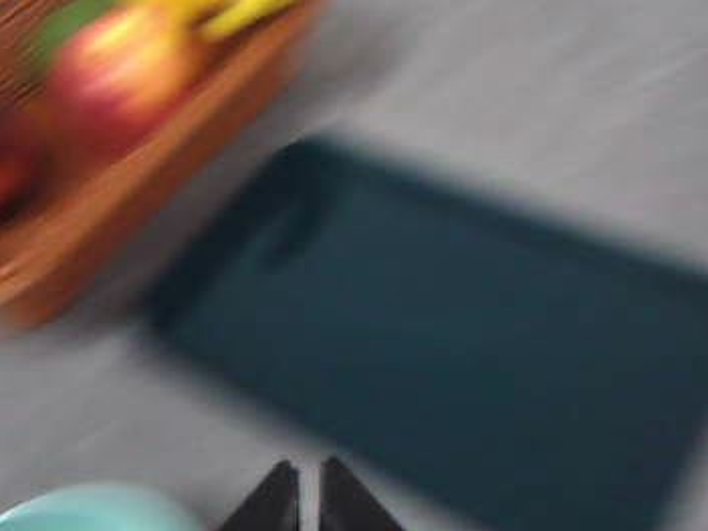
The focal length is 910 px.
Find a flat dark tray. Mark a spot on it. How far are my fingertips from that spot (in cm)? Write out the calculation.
Where the fingertips would meet: pixel (311, 490), depth ≈ 12.3 cm
Flat dark tray: pixel (470, 346), depth ≈ 41.7 cm
Ahead = object depth − fingertip depth = 41.7 − 12.3 = 29.4 cm
Right of the fingertips ≈ 7.5 cm
Down from the fingertips ≈ 0.5 cm
Distance = √(ahead² + right² + down²) = √(29.4² + 7.5² + 0.5²) = 30.3 cm
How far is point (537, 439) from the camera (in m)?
0.382
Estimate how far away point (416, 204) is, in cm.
47.9
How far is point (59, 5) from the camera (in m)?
0.578
